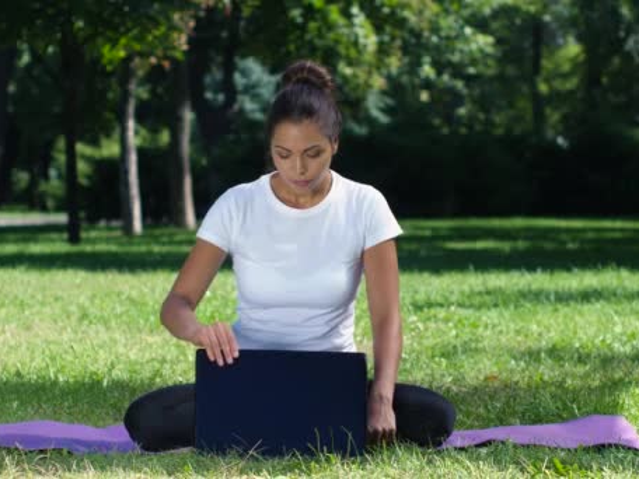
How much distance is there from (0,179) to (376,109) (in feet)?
86.9

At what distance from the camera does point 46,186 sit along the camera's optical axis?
181 feet

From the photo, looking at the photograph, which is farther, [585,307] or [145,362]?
[585,307]

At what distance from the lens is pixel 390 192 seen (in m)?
41.6

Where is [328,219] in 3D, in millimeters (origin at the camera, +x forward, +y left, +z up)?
(5848, -37, 83)

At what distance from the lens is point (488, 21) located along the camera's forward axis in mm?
55084

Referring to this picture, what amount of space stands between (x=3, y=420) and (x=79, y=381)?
3.88ft

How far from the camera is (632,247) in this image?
77.1 ft

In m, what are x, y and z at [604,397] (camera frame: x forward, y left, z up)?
(7.14, -1.43, -0.79)

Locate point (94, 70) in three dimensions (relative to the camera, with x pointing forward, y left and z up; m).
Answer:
(35.68, 5.64, 4.24)

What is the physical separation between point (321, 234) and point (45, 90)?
43599 mm

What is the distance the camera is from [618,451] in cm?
561

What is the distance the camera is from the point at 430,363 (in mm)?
8740

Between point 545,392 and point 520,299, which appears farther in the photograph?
point 520,299

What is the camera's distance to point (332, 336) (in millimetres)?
5919

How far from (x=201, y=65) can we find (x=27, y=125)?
714 centimetres

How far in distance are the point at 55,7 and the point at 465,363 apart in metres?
13.5

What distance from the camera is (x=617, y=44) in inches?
1264

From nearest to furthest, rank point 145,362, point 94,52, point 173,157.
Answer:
point 145,362, point 94,52, point 173,157

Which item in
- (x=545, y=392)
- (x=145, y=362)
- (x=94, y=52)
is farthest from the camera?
(x=94, y=52)

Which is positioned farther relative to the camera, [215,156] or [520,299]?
[215,156]

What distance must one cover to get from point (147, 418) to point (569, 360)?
12.3 ft

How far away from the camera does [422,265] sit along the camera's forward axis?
1853cm
